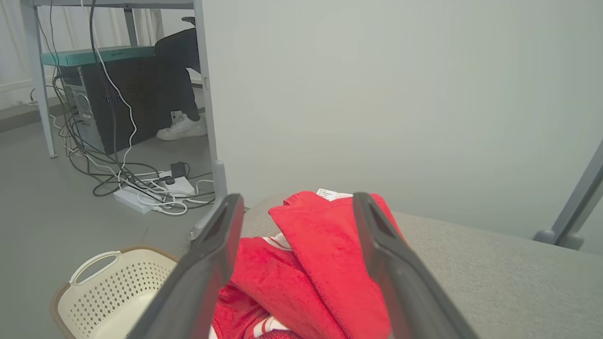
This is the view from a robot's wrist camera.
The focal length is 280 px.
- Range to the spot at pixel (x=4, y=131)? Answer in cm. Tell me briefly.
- Looks like 180.4 cm.
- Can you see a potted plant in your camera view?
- No, there is no potted plant in view.
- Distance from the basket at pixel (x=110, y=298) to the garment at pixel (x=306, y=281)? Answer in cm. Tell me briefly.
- Roughly 64.1 cm in a straight line.
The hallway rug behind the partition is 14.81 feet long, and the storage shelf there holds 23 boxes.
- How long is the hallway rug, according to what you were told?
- 14.81 feet
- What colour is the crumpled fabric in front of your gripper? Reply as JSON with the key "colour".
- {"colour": "red"}
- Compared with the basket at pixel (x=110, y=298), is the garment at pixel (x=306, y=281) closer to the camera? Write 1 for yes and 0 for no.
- 1
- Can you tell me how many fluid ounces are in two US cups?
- 16 US fluid ounces
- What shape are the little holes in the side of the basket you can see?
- Small and round
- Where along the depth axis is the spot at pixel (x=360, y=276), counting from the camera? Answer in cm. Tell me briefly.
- That's 25.1 cm.
